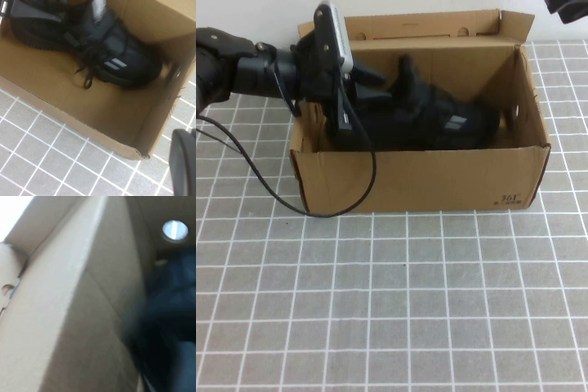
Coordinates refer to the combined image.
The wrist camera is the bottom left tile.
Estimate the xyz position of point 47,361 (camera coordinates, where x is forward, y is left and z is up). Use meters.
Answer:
(0.161, 0.028, -0.038)

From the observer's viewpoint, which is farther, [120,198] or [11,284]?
[11,284]

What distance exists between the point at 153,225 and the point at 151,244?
0.025 m

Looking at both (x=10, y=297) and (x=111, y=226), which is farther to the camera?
(x=10, y=297)

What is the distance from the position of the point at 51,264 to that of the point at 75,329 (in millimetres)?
110

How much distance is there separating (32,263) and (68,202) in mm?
91

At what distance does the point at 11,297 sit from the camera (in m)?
0.374

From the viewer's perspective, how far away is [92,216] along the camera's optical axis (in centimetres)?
24.3

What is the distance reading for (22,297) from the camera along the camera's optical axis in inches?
12.39

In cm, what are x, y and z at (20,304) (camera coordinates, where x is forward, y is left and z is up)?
(30.5, 8.1, -1.1)

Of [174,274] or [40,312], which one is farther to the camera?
[174,274]

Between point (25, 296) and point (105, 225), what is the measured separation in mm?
120

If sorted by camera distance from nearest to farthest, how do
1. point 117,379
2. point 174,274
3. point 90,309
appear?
point 90,309, point 117,379, point 174,274

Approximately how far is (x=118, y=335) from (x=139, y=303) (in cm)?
6.1

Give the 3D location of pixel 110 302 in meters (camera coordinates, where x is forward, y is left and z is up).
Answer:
(0.231, -0.010, -0.007)

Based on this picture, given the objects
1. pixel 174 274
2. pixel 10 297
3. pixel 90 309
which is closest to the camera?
pixel 90 309

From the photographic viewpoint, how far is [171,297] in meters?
0.233

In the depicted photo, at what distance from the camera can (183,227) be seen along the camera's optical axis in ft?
1.033

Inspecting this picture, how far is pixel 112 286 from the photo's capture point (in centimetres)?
23.7

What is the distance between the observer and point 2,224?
412 millimetres

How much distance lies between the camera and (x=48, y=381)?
0.515 feet

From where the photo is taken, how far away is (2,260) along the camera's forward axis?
38.4cm

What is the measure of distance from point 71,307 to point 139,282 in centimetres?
12.6
